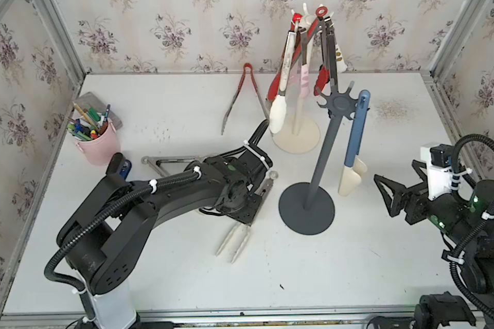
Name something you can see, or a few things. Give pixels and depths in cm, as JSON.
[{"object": "dark grey utensil rack stand", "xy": [306, 208], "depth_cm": 92.7}, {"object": "small white steel tongs", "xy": [340, 67], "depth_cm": 87.4}, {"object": "black silicone tip tongs", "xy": [327, 34], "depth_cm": 77.2}, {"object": "red silicone tip tongs", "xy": [322, 76], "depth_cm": 89.0}, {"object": "pink cat paw tongs", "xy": [303, 54], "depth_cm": 77.4}, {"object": "coloured pens in bucket", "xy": [89, 124], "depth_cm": 97.7}]
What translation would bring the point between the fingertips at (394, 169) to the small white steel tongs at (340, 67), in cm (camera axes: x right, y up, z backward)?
-7.0, 21.5, -14.3
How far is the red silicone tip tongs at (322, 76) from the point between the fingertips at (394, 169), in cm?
27.4
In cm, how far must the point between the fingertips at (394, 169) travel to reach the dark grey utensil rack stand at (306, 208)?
27.2
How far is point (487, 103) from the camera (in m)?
1.055
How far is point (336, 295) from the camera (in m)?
0.808
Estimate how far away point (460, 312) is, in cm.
65.5
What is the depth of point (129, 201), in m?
0.470
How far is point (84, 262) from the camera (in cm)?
46.5
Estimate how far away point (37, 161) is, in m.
1.027
